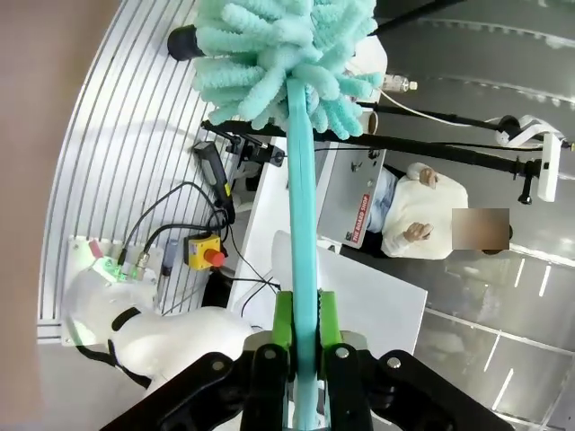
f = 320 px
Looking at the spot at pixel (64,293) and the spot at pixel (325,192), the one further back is the spot at pixel (325,192).
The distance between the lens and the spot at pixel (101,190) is 57.5 centimeters.
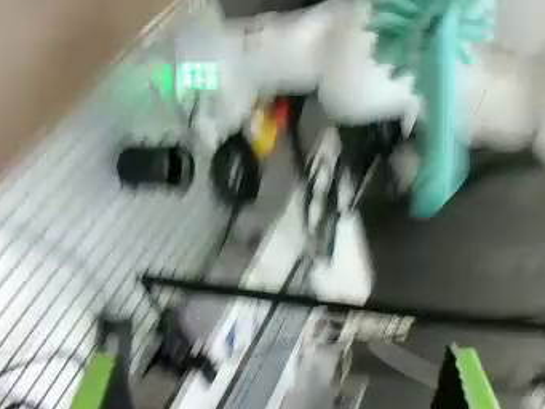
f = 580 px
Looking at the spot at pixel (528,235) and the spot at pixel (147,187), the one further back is the spot at pixel (528,235).
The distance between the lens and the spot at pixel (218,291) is 77.0 centimeters.
